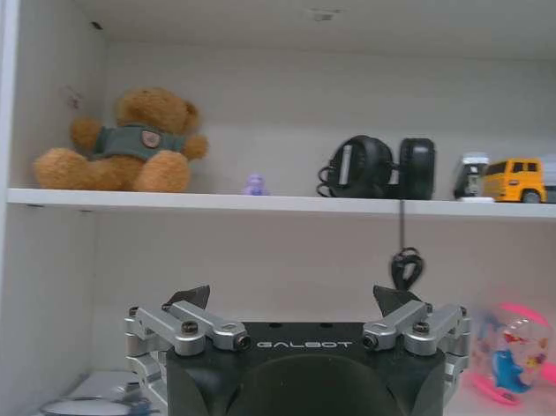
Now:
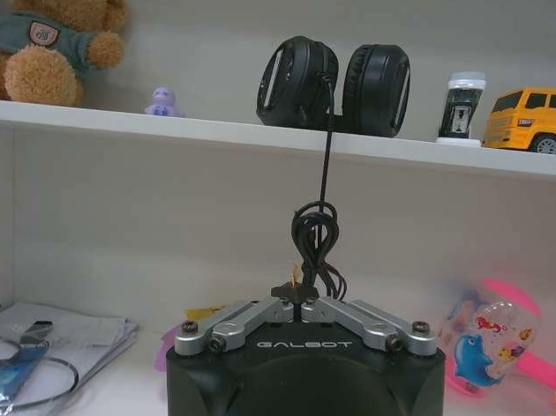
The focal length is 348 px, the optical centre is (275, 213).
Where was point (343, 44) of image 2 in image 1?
[366, 132]
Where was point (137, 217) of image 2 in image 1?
[207, 280]
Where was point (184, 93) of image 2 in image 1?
[245, 175]
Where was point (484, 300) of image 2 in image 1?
[502, 322]
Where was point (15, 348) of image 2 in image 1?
[126, 406]
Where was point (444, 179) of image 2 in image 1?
[454, 227]
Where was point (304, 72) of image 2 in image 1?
[375, 161]
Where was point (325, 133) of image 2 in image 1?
[396, 200]
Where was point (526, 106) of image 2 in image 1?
[511, 171]
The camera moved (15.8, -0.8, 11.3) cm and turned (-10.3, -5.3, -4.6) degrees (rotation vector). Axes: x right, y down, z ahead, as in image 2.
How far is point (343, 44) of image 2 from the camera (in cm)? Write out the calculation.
Same point in image 1: (366, 132)
Lens distortion: small
With the camera's turn undone = (366, 132) rotated by (10.3, 5.3, 4.6) degrees = (418, 69)
Parallax in x = 418 - 343 = 75 px
Pixels from centre = 418 - 275 = 143 px
Depth = (focal length * move right - pixels from centre * move ahead) / parallax = (348 * 15.8 - 143 * 11.3) / 75 = (5498.4 - 1615.9) / 75 = 3882.5 / 75 = 51.8 cm
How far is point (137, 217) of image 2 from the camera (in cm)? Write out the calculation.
Same point in image 1: (207, 280)
Lens distortion: small
With the camera's turn undone = (207, 280) rotated by (10.3, 5.3, 4.6) degrees = (238, 212)
Parallax in x = 238 - 137 = 101 px
Pixels from centre = 238 - 275 = -37 px
Depth = (focal length * move right - pixels from centre * move ahead) / parallax = (348 * 15.8 - (-37) * 11.3) / 101 = (5498.4 - (-418.1)) / 101 = 5916.5 / 101 = 58.6 cm
